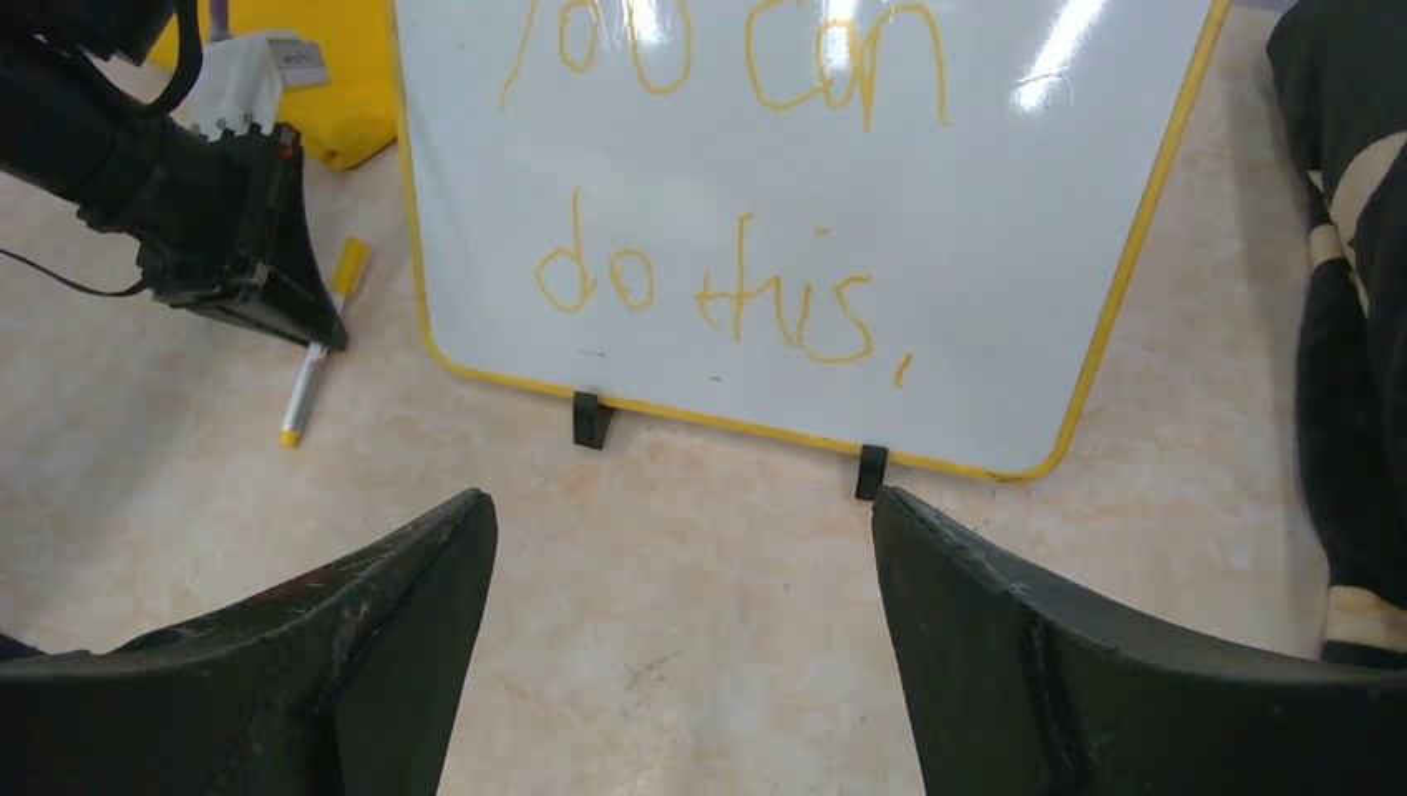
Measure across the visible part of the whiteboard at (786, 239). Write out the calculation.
Physical span ≈ 34.9 cm
Edge pixels: (413, 239), (1140, 239)
Apparent span = 1140 − 413 = 727 px
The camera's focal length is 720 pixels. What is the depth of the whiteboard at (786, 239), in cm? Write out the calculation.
Distance from the camera = focal length × physical span ÷ apparent span = 720 × 34.9 ÷ 727 = 34.6 cm
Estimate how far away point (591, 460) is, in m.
0.411
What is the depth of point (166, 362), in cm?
45.8
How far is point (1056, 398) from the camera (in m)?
0.332
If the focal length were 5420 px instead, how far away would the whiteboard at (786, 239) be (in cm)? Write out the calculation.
Distance from the camera = focal length × physical span ÷ apparent span = 5420 × 34.9 ÷ 727 = 260.2 cm
